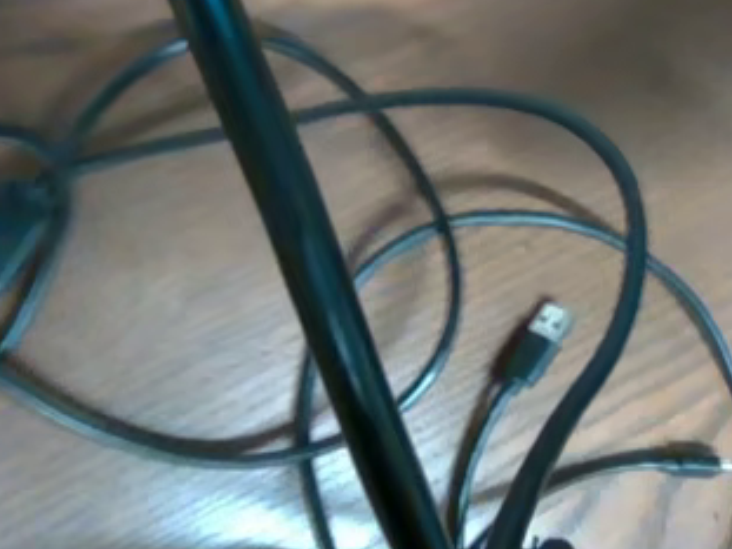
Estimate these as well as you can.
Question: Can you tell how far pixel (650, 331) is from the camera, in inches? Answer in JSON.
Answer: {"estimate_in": 11.0}

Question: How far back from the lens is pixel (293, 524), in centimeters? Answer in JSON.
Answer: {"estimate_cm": 24.2}

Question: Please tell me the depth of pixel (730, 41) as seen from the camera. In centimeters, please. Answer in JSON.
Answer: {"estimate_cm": 29.5}

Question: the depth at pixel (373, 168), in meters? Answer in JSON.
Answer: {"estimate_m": 0.254}

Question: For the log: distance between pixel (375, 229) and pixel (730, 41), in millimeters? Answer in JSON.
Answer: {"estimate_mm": 170}

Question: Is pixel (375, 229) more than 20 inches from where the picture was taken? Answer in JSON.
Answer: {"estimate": false}

